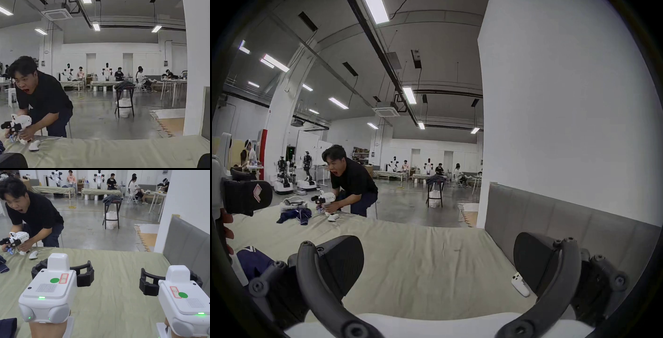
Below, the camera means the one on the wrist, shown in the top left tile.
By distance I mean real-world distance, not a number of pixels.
range the spot at pixel x=198, y=33 to the spot at pixel x=116, y=52 = 6.89 m
est. distance the spot at pixel x=131, y=107 to the spot at pixel x=170, y=54 = 5.92 m
the spot at pixel x=131, y=107 depth from viewpoint = 3.19 m
Euclidean the spot at pixel x=74, y=25–the spot at pixel x=119, y=51 = 3.10 m
camera-to-spot at pixel x=70, y=125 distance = 2.79 m
the spot at pixel x=198, y=33 range from camera = 1.16 m
the spot at pixel x=170, y=54 range from camera = 7.74 m
